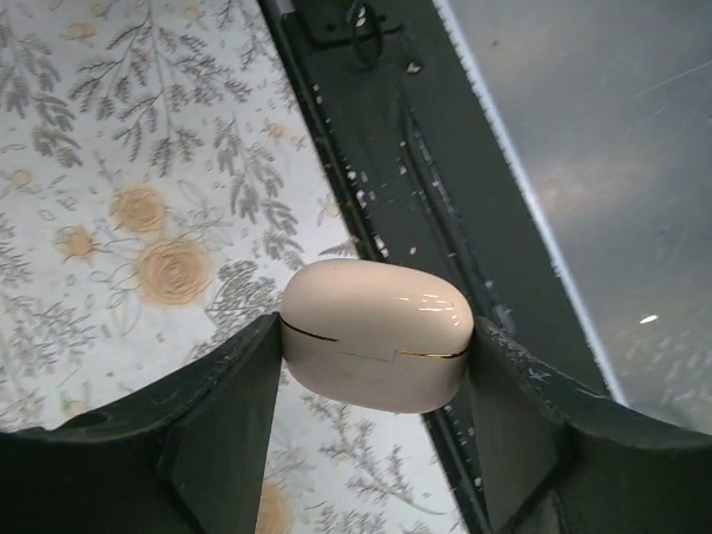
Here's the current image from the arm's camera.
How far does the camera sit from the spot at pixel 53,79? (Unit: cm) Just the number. 30.7
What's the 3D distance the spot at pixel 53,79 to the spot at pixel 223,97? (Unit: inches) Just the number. 3.8
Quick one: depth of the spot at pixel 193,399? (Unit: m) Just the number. 0.086
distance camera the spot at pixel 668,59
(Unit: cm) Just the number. 43.5
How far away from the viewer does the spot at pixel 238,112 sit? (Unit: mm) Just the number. 331
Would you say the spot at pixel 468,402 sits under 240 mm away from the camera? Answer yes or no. no
